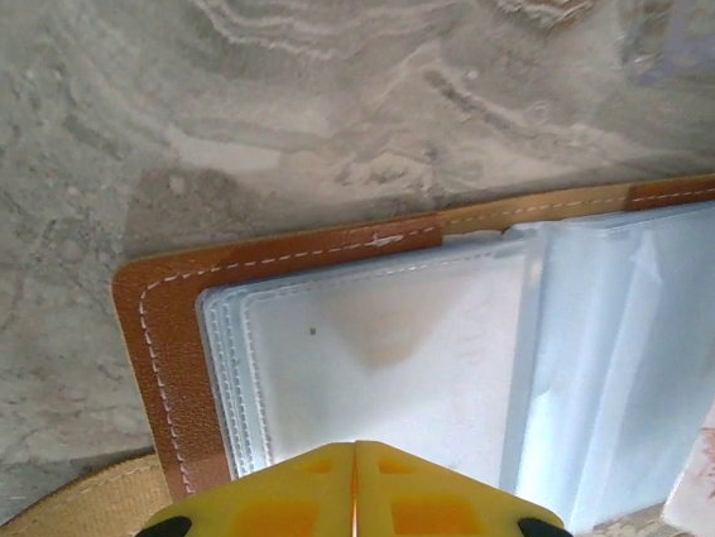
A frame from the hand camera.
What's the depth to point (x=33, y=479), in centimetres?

About 8.9 cm from the camera.

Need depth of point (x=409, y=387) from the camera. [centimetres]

Around 10.0 cm.

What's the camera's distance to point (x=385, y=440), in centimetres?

Depth: 10.4 cm.

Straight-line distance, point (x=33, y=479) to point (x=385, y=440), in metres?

I'd say 0.068 m.

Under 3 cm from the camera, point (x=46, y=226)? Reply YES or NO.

NO

